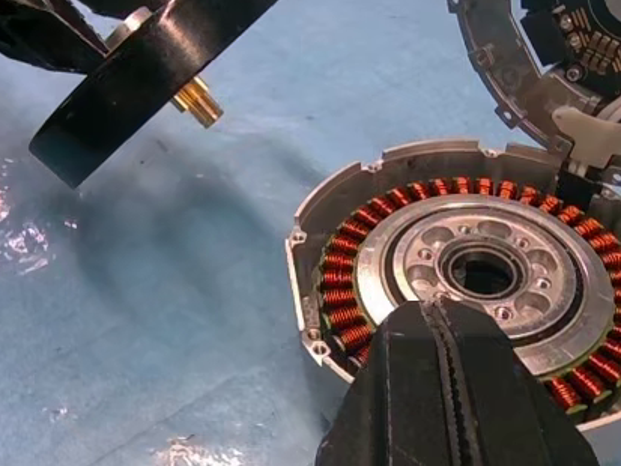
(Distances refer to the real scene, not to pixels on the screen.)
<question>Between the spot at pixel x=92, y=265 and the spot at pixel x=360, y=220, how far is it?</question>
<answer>Close to 4in.</answer>
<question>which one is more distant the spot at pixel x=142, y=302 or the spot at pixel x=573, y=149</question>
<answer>I think the spot at pixel x=142, y=302.</answer>
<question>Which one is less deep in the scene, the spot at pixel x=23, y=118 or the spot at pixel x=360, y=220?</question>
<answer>That would be the spot at pixel x=360, y=220.</answer>
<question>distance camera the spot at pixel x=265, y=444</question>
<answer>6in from the camera.</answer>
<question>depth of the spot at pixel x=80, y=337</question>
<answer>7in or so.</answer>
